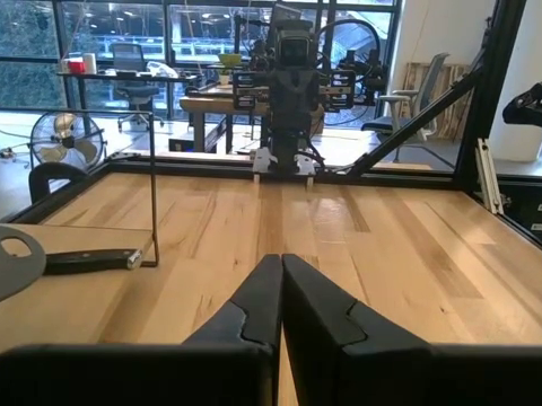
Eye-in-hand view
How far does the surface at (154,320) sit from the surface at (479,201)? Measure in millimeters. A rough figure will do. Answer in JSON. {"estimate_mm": 651}
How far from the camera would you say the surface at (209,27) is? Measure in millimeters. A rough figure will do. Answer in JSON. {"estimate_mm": 3956}
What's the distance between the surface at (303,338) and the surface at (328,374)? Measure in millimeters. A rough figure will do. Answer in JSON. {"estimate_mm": 15}
